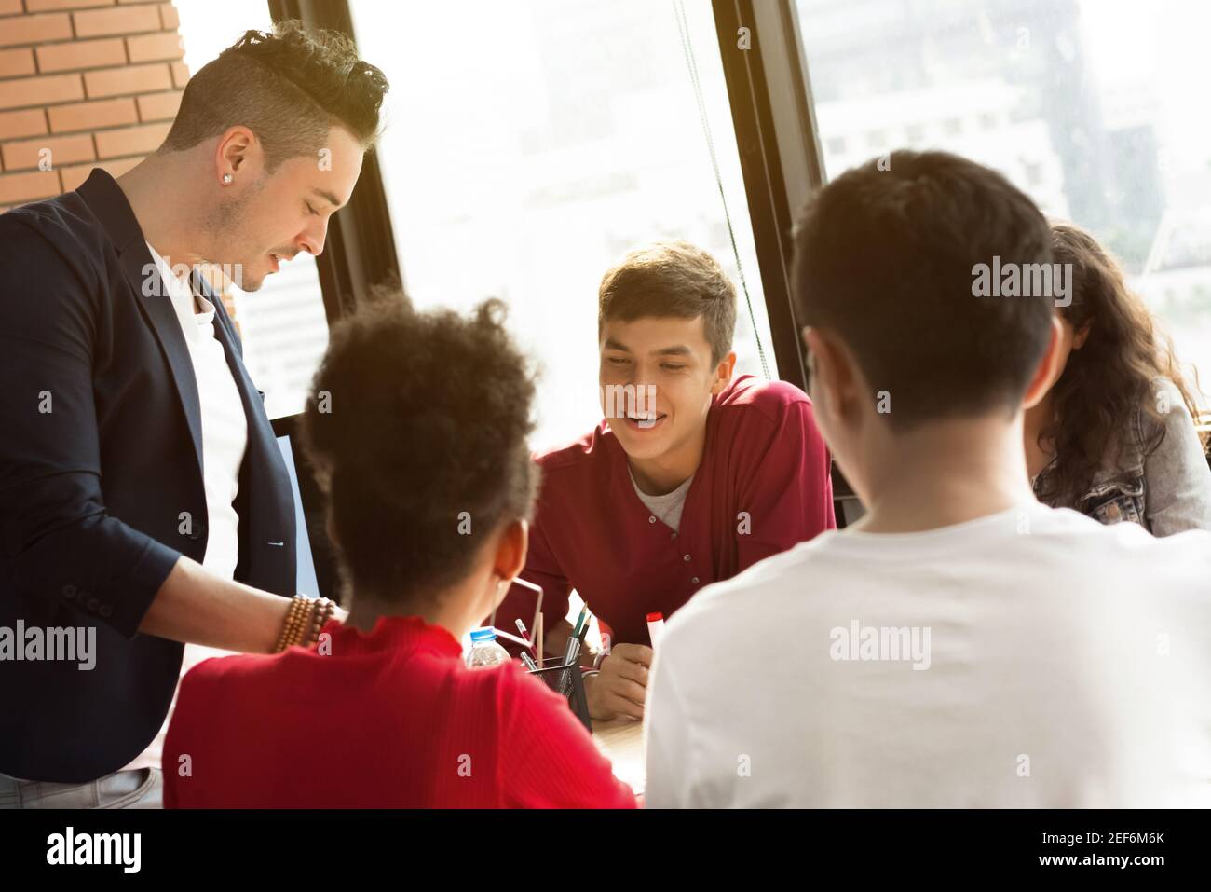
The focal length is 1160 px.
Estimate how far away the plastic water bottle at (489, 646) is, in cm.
173.5
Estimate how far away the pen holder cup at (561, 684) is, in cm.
167.8
